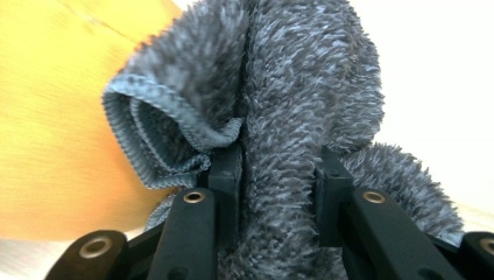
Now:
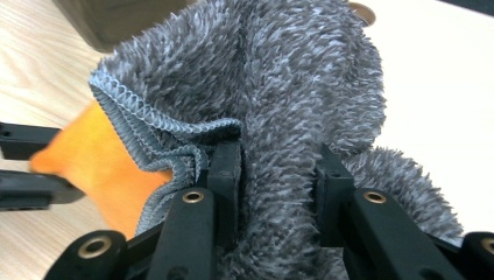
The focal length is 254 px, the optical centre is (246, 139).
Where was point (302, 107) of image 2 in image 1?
moved
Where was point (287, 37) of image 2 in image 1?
moved
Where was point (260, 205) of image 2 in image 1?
moved
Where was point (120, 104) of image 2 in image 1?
moved
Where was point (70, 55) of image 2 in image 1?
out of view
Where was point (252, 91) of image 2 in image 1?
moved
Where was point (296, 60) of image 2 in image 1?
moved
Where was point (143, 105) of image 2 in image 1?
moved
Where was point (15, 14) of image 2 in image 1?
out of view
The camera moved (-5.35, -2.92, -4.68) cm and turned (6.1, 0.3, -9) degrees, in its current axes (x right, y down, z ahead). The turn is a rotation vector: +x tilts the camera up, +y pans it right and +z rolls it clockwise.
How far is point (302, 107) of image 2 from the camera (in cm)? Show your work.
Match in image 1: it moved, so can't triangulate
Depth by eye ≈ 8.2 cm
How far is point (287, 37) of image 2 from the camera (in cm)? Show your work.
Match in image 1: it moved, so can't triangulate
Depth by eye ≈ 8.6 cm
